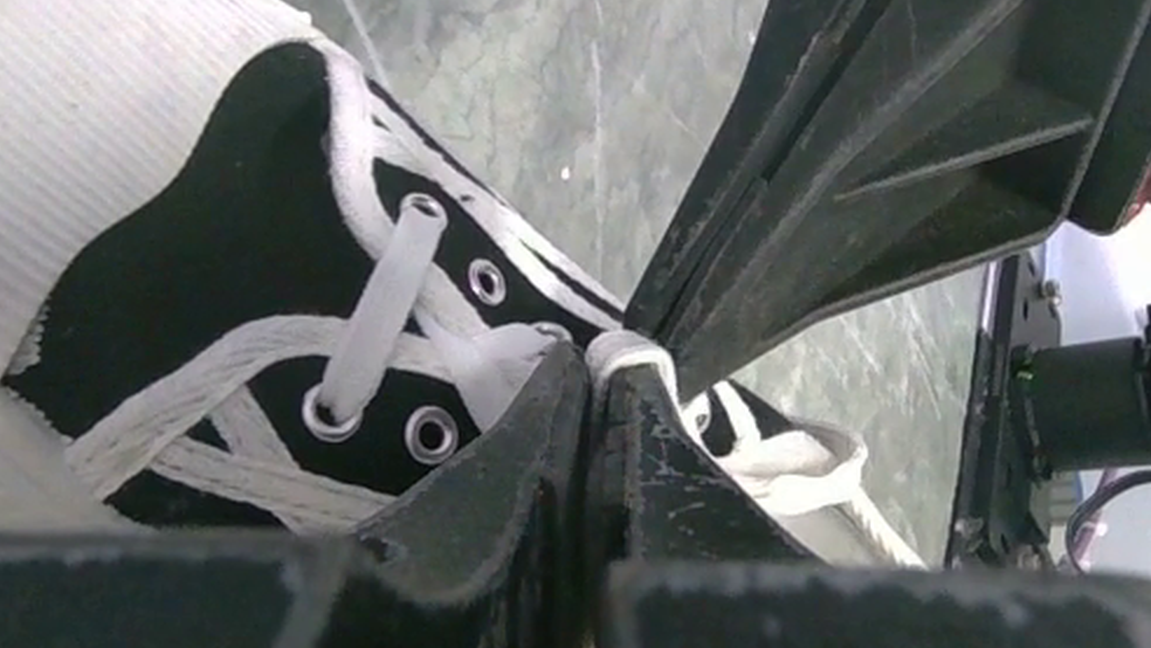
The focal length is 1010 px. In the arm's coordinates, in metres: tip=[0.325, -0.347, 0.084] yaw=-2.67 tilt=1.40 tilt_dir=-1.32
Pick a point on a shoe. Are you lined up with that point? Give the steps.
Shoe: at (69, 225)
Where the gripper would land, going straight down: (606, 368)
Offset right in the image ≈ -0.063 m
Offset up in the image ≈ 0.010 m
Image right, in the arm's axes = (cos(yaw), sin(yaw)) = (cos(-2.67), sin(-2.67)) = (-0.891, -0.454)
Image up, in the arm's axes = (-sin(yaw), cos(yaw)) = (0.454, -0.891)
Move = offset right × image right + offset up × image up = -0.063 × (-0.891, -0.454) + 0.010 × (0.454, -0.891) = (0.061, 0.020) m
Goal = tip + move = (0.325, -0.347) + (0.061, 0.020) = (0.386, -0.327) m
Distance to move = √(0.061² + 0.020²) = 0.064 m
Lined up (within 0.02 m)? 0.064 ≥ 0.02, so no
